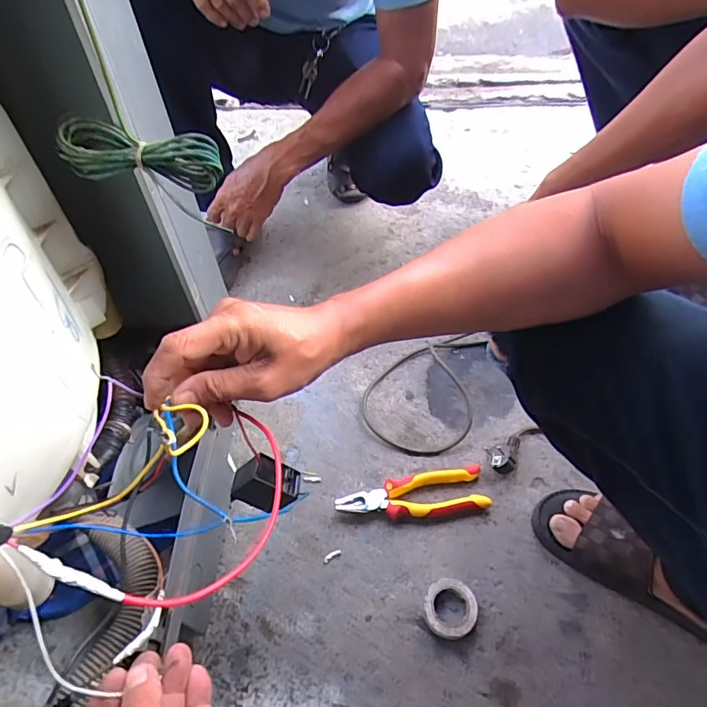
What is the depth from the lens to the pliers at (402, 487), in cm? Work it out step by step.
Edges: (335, 500), (477, 479)
Physical size parallel to the image plane ≈ 18.9 cm
Size in pixels = √((477 − 335)² + (500 − 479)²) = 144 px
Focal length ≈ 470 px
Depth = focal length × physical size / size in pixels = 470 × 18.9 / 144 = 61.7 cm
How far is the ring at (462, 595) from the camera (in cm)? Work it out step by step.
Edges: (450, 578), (450, 640)
Physical size parallel to the image plane ≈ 7.2 cm
Size in pixels = 640 − 578 = 62 px
Depth = focal length × physical size / size in pixels = 470 × 7.2 / 62 = 54.6 cm
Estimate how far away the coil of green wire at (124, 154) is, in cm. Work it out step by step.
Edges: (55, 144), (222, 167)
Physical size parallel to the image plane ≈ 12.7 cm
Size in pixels = √((222 − 55)² + (167 − 144)²) = 169 px
Depth = focal length × physical size / size in pixels = 470 × 12.7 / 169 = 35.3 cm
